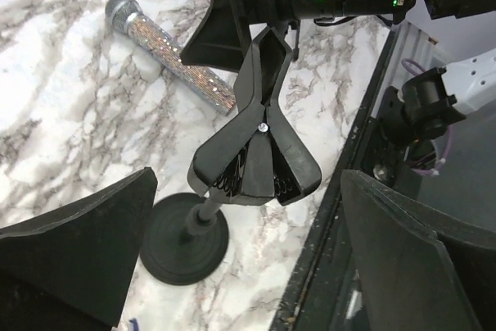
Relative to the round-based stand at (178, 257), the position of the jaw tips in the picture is higher.
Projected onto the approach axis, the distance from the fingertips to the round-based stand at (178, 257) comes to 2.1 in.
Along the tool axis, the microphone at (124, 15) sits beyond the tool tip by 13.7 in.
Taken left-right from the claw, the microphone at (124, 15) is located 7.6 in left.
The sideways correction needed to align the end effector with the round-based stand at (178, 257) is 3.7 in left.
